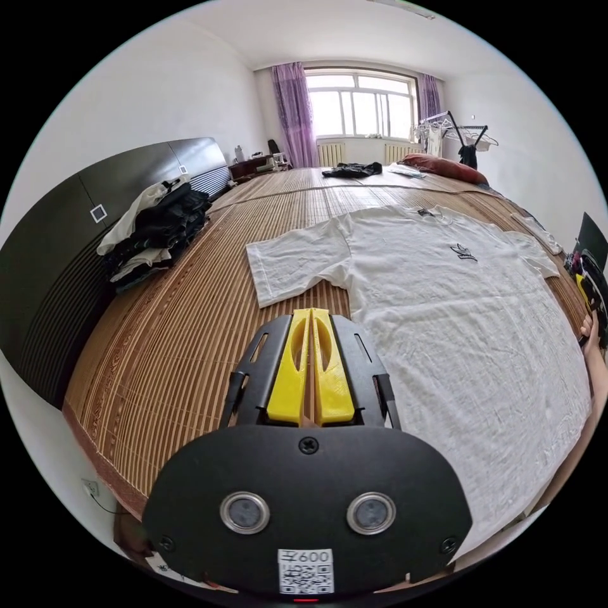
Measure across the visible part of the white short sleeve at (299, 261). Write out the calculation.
Real span: about 23.7 cm
Edge pixels: (252, 274), (349, 249)
Apparent span = sqrt((349 - 252)^2 + (274 - 249)^2) = 100 px
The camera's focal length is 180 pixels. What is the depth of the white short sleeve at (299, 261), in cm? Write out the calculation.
Depth = focal length * real span / apparent span = 180 * 23.7 / 100 = 42.7 cm
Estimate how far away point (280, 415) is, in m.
0.062
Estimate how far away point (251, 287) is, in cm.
37.5
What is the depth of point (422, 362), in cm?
21.6
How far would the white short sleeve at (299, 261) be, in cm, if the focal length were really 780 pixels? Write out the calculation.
Depth = focal length * real span / apparent span = 780 * 23.7 / 100 = 184.9 cm
